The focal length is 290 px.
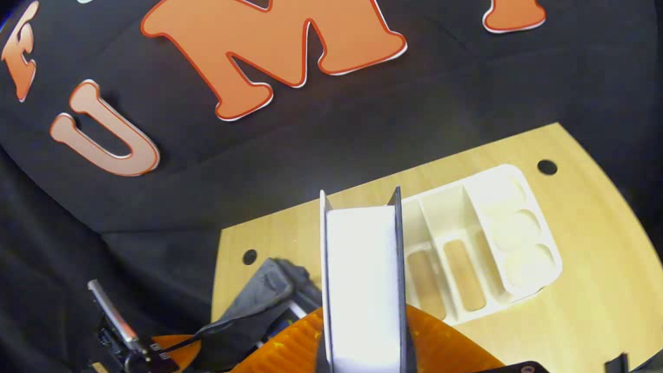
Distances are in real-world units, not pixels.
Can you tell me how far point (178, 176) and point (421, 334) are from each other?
69.4 centimetres

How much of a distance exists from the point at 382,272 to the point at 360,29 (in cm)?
40.4

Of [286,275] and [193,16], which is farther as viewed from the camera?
[286,275]

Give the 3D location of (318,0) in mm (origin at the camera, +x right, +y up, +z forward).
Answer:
(-26, 304, 316)

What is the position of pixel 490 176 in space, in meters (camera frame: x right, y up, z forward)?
(0.267, 0.022, 0.416)

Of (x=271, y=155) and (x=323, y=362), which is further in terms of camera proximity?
(x=271, y=155)

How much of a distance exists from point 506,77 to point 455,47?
0.158 m

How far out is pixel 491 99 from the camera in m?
0.515

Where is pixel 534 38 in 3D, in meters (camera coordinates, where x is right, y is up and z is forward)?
(0.385, 0.337, 0.358)

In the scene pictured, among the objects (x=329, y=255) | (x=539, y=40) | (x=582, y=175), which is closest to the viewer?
(x=329, y=255)

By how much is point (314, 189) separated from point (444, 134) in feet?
1.241

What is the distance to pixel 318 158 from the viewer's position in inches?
25.57

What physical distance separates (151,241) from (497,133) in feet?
3.963

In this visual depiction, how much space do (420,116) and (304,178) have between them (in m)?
0.339

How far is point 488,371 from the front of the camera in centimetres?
5.9

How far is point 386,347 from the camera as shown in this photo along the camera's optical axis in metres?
0.106

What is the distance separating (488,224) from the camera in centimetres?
38.8

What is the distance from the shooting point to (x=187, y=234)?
0.883 metres

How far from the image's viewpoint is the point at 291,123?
1.765 feet

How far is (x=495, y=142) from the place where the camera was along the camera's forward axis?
66.7 cm

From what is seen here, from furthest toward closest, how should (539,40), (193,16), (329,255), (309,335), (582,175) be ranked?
(582,175) → (539,40) → (193,16) → (329,255) → (309,335)

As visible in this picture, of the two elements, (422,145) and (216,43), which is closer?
(216,43)

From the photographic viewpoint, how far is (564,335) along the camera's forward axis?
0.303 m
